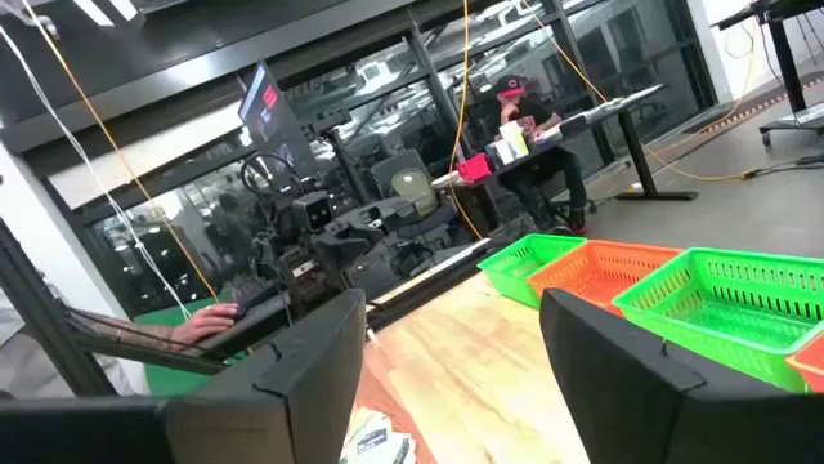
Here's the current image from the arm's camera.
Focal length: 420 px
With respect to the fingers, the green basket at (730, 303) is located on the right.
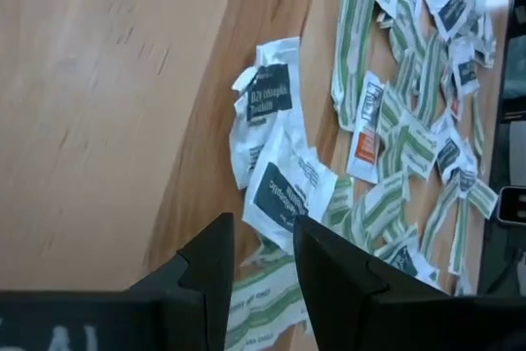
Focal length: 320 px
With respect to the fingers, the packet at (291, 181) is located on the right.
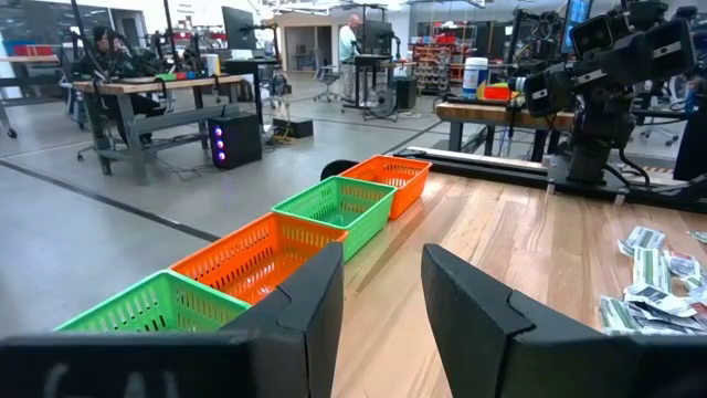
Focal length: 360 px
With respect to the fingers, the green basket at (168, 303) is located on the left.
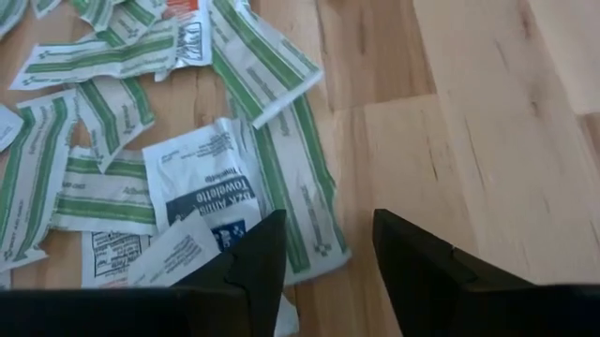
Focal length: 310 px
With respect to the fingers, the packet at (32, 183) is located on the left.
